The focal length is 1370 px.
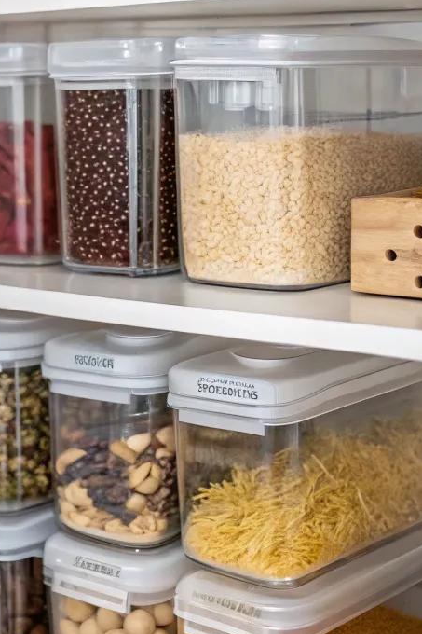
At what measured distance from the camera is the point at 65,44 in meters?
1.33

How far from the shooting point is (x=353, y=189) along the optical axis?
1.24m

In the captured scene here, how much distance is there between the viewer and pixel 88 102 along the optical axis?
4.38ft

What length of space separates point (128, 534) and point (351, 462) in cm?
23

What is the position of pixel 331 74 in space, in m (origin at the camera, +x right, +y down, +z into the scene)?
(0.11, -0.22, 1.22)

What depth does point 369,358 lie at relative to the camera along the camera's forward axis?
50.8 inches

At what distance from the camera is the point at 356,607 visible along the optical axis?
1270 mm

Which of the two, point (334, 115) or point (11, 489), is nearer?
point (334, 115)

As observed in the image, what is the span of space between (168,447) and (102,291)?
173mm

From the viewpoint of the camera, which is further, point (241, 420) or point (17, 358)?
point (17, 358)

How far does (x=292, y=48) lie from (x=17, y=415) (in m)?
0.51

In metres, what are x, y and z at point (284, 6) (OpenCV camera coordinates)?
(0.07, -0.29, 1.26)

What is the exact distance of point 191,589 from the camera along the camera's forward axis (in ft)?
4.12

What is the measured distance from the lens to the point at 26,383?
4.75 ft

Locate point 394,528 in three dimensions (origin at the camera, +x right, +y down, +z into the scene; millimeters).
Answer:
(173, 198, 1342)

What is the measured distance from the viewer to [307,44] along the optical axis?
1.19 m

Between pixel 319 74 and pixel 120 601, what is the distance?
53 centimetres

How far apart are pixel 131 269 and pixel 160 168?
10 cm

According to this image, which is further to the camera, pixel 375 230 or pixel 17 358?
pixel 17 358

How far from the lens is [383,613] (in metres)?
1.33

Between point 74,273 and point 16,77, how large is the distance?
0.73 feet
